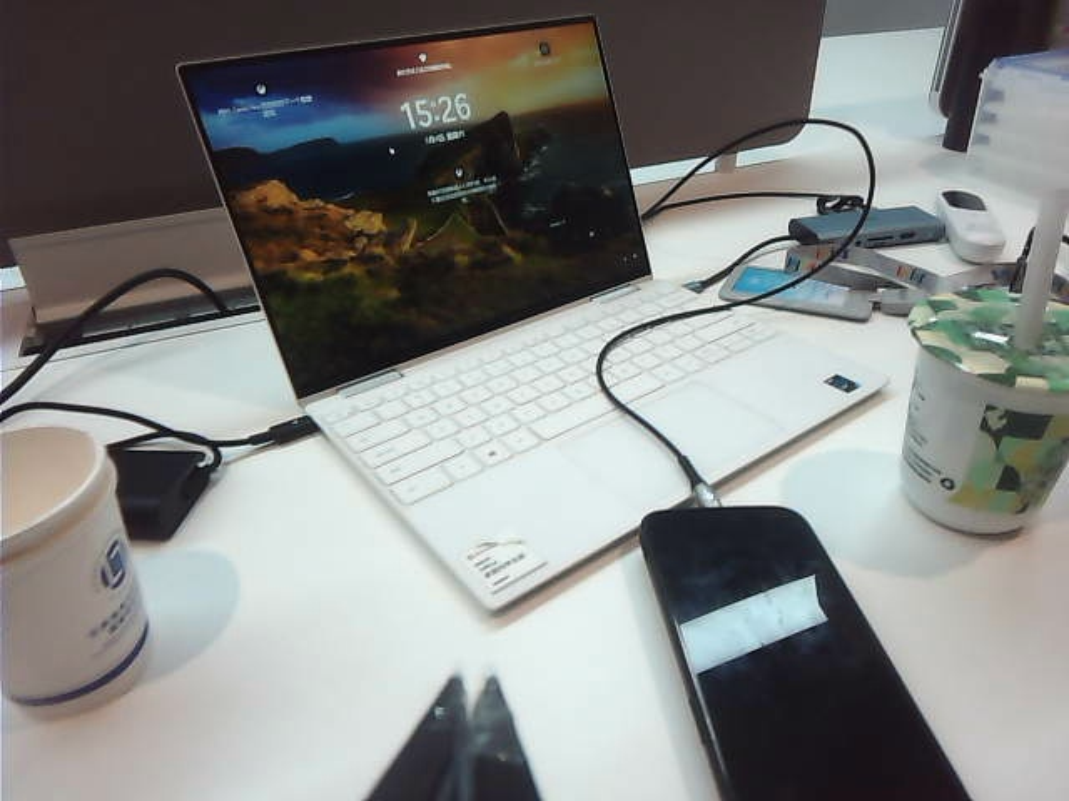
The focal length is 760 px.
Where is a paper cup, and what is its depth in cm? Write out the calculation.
Pixel: (75, 624)
Opposite edges: (70, 429), (76, 709)
Size in pixels = √((76 − 70)² + (709 − 429)²) = 280 px
Actual size ≈ 10.5 cm
Depth = focal length × actual size / size in pixels = 760 × 10.5 / 280 = 28.5 cm
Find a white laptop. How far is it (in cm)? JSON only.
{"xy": [428, 196], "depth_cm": 49.3}
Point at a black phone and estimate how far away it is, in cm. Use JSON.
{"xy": [804, 708], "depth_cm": 27.1}
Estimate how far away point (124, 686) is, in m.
0.297
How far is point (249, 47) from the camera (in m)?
0.597
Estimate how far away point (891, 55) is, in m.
1.446
